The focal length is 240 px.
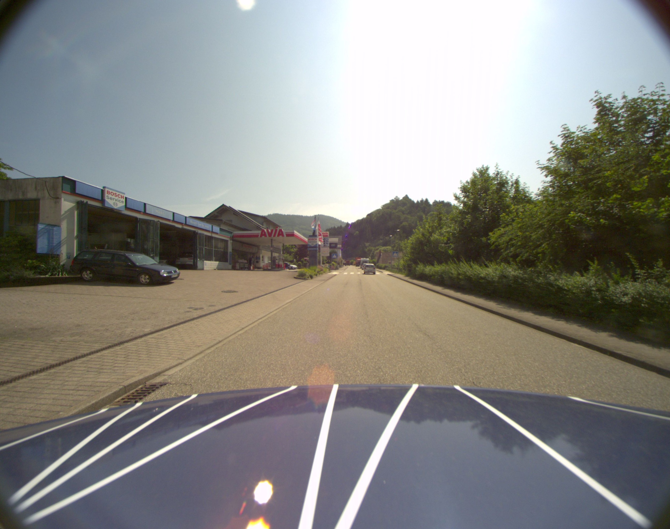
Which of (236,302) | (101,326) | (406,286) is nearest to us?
(101,326)

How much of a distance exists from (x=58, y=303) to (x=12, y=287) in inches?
250

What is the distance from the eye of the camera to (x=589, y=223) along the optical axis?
26.0 feet

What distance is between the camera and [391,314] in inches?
317

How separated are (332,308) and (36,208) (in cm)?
1693

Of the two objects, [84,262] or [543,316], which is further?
[84,262]

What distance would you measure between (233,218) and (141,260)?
91.6ft

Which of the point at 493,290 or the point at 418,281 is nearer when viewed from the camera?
the point at 493,290

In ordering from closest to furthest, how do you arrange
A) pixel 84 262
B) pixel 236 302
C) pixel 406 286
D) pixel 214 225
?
pixel 236 302 → pixel 84 262 → pixel 406 286 → pixel 214 225

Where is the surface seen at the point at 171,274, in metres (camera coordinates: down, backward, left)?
(0.35, -11.80, 8.28)

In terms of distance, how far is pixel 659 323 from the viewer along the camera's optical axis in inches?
175

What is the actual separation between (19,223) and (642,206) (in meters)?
26.7

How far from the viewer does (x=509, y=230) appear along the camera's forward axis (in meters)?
10.2

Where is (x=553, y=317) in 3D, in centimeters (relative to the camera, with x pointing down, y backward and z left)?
(150, -698, -643)

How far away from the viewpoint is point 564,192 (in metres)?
9.69

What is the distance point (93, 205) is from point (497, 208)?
24286 millimetres

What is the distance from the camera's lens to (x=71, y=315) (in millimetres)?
6575

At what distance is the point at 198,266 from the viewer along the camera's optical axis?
22.6m

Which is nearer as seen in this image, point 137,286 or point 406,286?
point 137,286

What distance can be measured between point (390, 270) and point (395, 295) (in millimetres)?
29920

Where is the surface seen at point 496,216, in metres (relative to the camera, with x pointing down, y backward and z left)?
(-3.10, -14.47, -9.83)

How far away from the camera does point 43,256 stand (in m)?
11.6

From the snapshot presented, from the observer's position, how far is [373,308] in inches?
362
